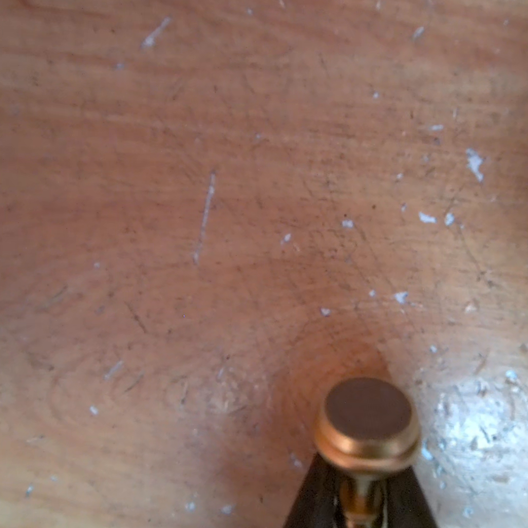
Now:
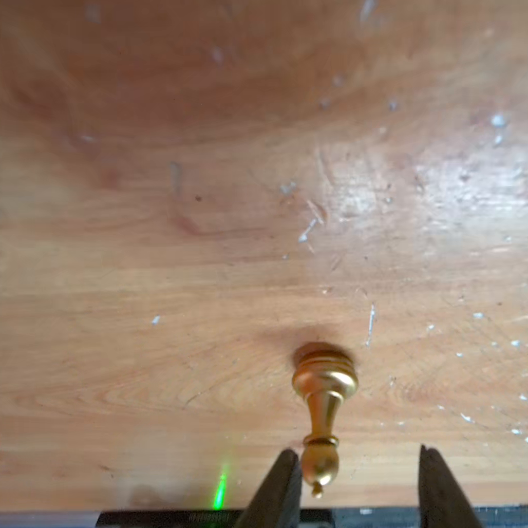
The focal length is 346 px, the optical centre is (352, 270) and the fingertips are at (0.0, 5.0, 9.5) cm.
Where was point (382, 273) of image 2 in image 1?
[232, 118]
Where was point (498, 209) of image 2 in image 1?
[362, 49]
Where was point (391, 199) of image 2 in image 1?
[252, 9]
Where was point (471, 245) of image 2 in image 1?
[336, 95]
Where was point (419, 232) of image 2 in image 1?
[278, 63]
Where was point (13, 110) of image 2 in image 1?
out of view
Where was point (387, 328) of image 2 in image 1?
[227, 227]
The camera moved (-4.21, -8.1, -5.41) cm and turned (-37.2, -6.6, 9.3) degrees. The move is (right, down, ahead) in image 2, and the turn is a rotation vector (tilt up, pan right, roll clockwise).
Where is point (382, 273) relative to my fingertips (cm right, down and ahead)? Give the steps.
Match in image 1: (232, 118)
Lens distortion: small
Without the rotation = (232, 118) rotated by (37.2, 6.6, -9.3) degrees = (136, -270)
Parallax in y = -270 - 273 = -543 px
Pixels from centre = -270 - 270 = -540 px
Depth = (focal length * move down - pixels from centre * move ahead) / parallax = (346 * (-8.1) - (-540) * (-5.41)) / (-543) = (-2802.6 - 2921.4) / (-543) = -5724 / (-543) = 10.5 cm
Right of the camera = (x - centre x) * depth / focal length = (382 - 352) * 10.5 / 346 = 0.9 cm
Down from the camera = (y - centre y) * depth / focal length = (273 - 270) * 10.5 / 346 = 0.1 cm
Offset = (right, down, depth) - fingertips = (0.9, 0.1, 10.5) - (0.0, 5.0, 9.5) = (0.9, -4.9, 1.0) cm
Between the fingers? no
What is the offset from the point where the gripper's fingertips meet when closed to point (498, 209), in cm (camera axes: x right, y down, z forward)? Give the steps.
Match in image 1: (362, 49)
Lens distortion: small
Without the rotation = (362, 49) rotated by (37.2, 6.6, -9.3) degrees = (323, -674)
Parallax in y = -674 - 209 = -883 px
Pixels from centre = -674 - 270 = -944 px
Depth = (focal length * move down - pixels from centre * move ahead) / parallax = (346 * (-8.1) - (-944) * (-5.41)) / (-883) = (-2802.6 - 5107.04) / (-883) = -7909.64 / (-883) = 9.0 cm
Right of the camera = (x - centre x) * depth / focal length = (498 - 352) * 9.0 / 346 = 3.8 cm
Down from the camera = (y - centre y) * depth / focal length = (209 - 270) * 9.0 / 346 = -1.6 cm
Offset = (right, down, depth) - fingertips = (3.8, -1.6, 9.0) - (0.0, 5.0, 9.5) = (3.8, -6.6, -0.5) cm
Between the fingers? no
